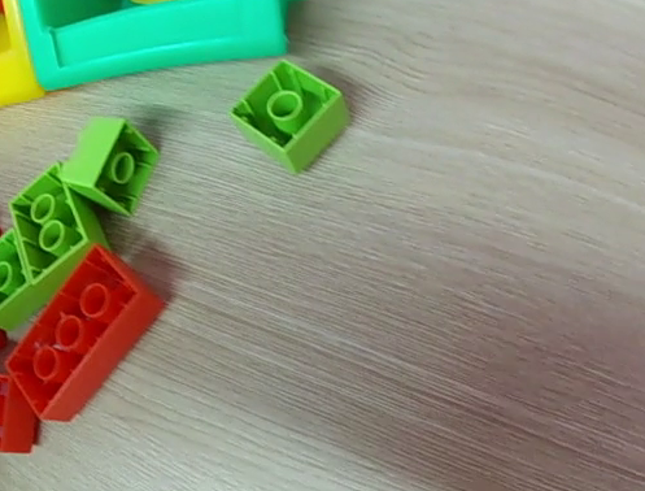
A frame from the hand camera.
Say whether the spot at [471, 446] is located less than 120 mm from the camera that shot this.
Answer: nope
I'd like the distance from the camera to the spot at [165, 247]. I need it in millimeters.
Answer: 215 mm
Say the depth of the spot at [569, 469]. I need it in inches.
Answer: 6.1 in
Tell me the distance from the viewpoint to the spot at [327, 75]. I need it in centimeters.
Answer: 22.6 cm
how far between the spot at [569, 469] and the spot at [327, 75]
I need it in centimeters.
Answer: 17.9 cm
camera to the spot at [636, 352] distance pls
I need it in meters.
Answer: 0.163 m
